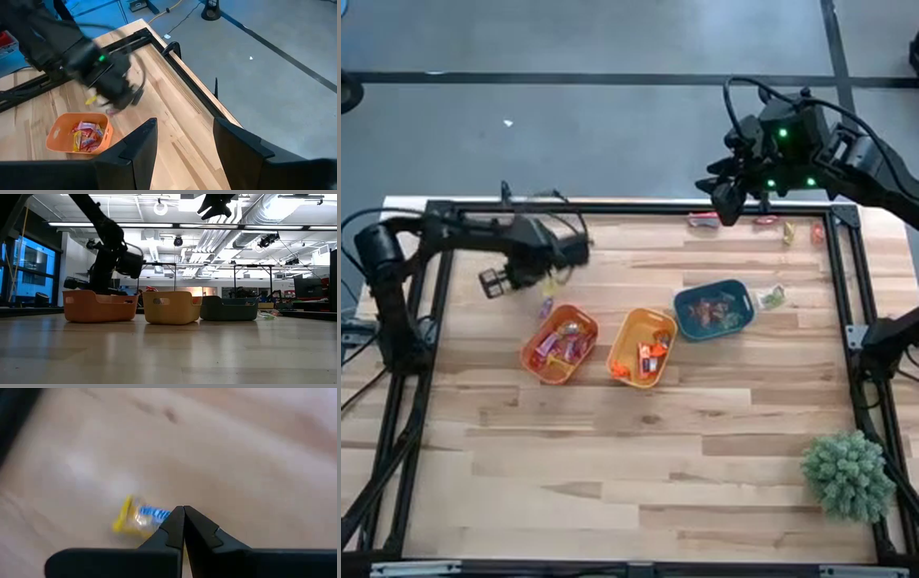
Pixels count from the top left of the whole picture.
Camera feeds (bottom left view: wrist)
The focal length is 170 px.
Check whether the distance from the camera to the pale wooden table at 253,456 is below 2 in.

No

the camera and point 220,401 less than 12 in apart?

Yes

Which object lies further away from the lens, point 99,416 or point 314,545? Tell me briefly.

As for point 99,416 and point 314,545, the farther away is point 99,416.

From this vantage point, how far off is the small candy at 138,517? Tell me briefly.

Looking through the camera, the small candy at 138,517 is about 5 in away.

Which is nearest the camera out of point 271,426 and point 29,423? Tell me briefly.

Out of point 271,426 and point 29,423, closest to the camera is point 271,426.

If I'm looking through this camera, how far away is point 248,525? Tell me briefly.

Point 248,525 lies at roughly 4 in from the camera.

